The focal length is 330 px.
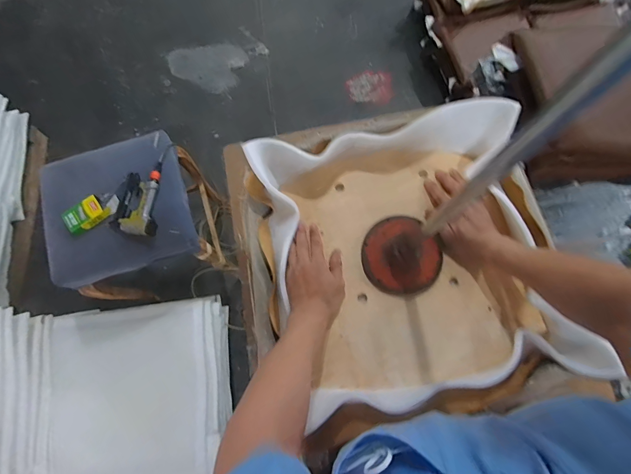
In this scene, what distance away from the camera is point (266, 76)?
210.7cm

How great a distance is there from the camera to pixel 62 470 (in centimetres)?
112.8

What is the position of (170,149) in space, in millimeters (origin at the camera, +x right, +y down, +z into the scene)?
(-495, -301, 1134)

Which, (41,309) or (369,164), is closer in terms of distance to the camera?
(369,164)

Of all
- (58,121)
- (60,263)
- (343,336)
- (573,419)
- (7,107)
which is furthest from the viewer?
(58,121)

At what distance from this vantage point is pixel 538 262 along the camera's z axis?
458mm

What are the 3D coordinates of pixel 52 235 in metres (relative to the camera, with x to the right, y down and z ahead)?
(-0.821, -0.004, 1.043)

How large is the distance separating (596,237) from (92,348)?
5.586ft

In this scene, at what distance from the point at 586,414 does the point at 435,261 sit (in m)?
0.363

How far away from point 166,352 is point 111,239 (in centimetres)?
46.0

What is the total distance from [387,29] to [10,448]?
8.257ft

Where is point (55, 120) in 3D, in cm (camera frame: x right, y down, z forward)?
(-155.7, -70.0, 199.7)

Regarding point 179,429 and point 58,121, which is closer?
point 179,429

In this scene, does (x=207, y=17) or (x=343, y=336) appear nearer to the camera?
(x=343, y=336)

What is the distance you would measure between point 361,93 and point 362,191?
5.404 ft

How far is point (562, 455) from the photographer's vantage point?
0.717ft

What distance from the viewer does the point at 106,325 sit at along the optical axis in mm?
1226

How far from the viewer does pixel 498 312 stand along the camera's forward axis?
583 millimetres

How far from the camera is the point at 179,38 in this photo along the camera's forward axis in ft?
7.265

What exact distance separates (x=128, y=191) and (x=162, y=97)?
1241 mm

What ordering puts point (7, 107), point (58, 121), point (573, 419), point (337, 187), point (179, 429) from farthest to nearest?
point (58, 121)
point (7, 107)
point (179, 429)
point (337, 187)
point (573, 419)

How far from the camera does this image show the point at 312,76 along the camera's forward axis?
2.103 m

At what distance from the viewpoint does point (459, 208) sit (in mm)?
597
